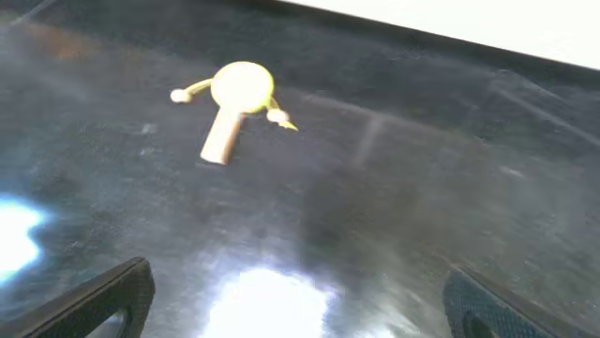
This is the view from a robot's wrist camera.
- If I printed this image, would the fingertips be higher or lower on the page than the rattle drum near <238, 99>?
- The fingertips are lower in the image.
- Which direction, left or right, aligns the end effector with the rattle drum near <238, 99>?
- It's left for the rattle drum near <238, 99>.
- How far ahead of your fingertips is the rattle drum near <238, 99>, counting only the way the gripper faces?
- Something like 19.8 centimeters.
